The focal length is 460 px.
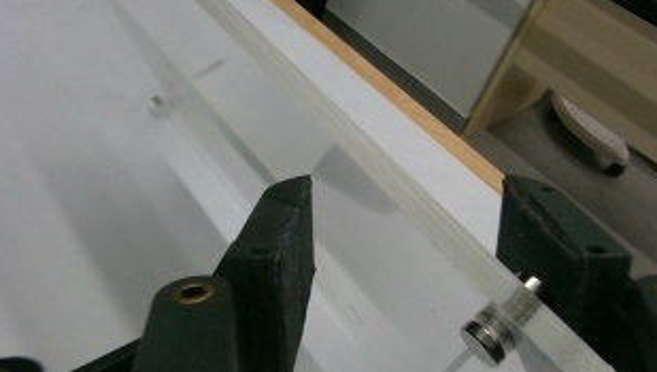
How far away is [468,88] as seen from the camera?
4.998 feet

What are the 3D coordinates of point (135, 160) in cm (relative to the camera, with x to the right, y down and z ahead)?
(-14.2, -1.9, 35.4)

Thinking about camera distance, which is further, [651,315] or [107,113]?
[107,113]

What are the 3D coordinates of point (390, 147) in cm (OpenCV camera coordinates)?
(6.0, -3.7, 44.1)

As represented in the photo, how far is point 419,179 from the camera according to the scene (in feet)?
1.37

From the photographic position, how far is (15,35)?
42.3 cm

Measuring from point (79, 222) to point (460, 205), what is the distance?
0.29 metres

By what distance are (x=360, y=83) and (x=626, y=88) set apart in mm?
1036

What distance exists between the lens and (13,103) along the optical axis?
0.37m

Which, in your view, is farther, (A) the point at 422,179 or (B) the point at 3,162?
(A) the point at 422,179

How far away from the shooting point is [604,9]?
1.15 m

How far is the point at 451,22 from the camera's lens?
4.850 feet

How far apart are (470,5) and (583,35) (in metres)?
0.36

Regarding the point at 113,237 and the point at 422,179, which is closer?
the point at 113,237

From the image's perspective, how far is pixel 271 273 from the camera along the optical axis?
0.237 ft

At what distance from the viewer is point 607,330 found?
0.233 ft

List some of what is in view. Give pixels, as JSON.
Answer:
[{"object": "small metal stud", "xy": [492, 336]}]

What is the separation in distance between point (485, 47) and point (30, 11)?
1.27 meters
